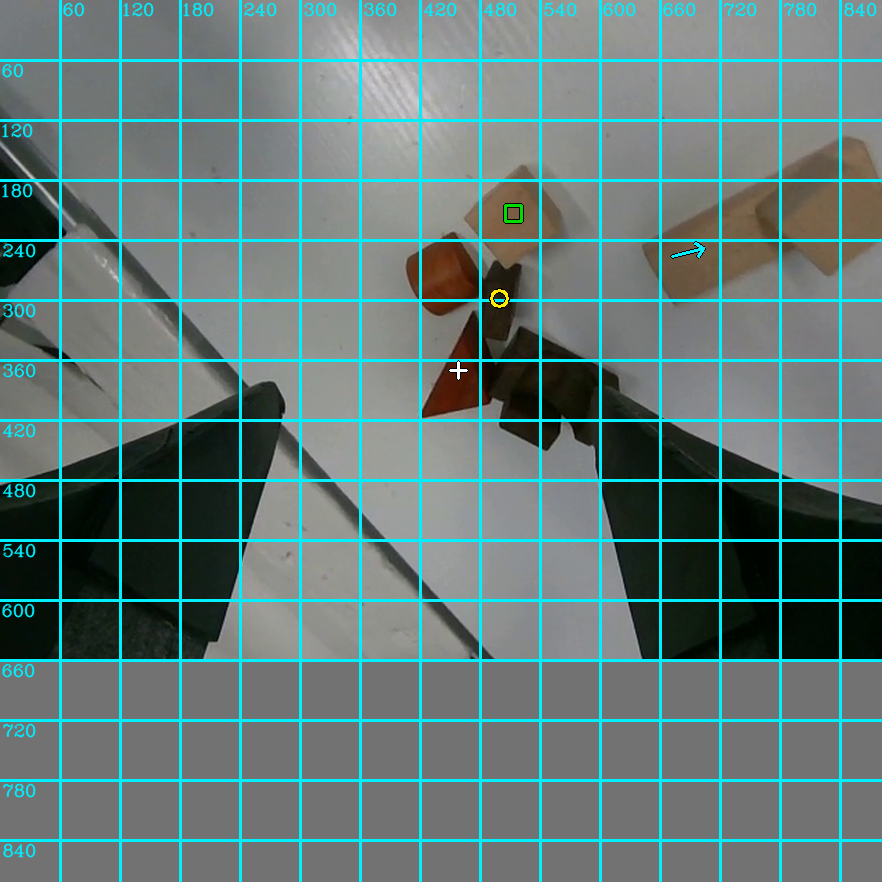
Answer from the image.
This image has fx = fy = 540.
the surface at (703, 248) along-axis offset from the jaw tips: 97 mm
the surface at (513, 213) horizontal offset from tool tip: right by 30 mm
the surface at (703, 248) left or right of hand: right
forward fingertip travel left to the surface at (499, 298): 89 mm
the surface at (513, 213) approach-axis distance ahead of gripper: 104 mm
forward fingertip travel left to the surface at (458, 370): 77 mm
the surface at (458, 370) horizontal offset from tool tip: right by 8 mm
